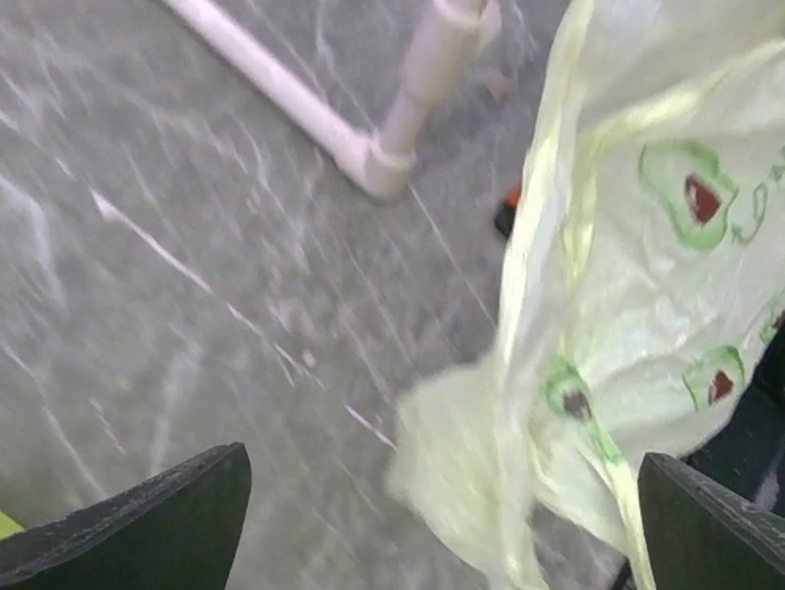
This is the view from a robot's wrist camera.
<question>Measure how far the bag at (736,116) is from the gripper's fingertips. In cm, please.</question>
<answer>21.4 cm</answer>
